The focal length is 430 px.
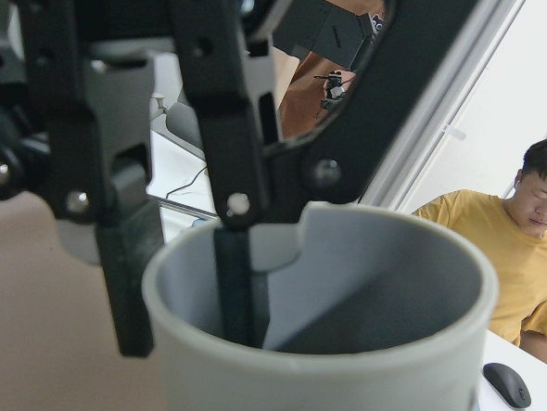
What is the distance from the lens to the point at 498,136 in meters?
2.133

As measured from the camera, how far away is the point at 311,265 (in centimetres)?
14.8

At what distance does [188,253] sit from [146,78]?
48 mm

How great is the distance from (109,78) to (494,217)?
4.639 ft

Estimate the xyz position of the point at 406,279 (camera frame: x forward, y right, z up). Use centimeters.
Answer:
(13.4, 4.2, -2.3)

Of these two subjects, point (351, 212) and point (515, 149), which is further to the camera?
point (515, 149)

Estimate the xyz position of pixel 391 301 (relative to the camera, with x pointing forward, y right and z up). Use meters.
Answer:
(0.139, 0.038, -0.031)

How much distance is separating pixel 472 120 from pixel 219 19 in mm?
2338

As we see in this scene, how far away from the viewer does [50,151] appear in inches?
3.85

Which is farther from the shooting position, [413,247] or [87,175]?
[413,247]

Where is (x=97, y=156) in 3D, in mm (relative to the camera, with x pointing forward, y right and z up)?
(97, -40, 11)

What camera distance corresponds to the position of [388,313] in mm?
139

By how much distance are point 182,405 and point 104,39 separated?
79 mm

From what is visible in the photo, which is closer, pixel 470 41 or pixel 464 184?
pixel 470 41

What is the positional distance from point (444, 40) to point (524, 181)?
53.94 inches

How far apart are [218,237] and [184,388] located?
34 mm

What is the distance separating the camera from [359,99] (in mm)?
85

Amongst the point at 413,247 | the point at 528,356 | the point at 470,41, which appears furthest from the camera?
the point at 528,356

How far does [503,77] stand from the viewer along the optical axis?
2066mm

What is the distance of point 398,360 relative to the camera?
73mm

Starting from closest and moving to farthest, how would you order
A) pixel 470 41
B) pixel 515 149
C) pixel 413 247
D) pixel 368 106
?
pixel 368 106, pixel 413 247, pixel 470 41, pixel 515 149

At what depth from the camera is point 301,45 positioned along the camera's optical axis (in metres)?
1.064

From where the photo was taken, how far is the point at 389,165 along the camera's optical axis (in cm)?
43.9
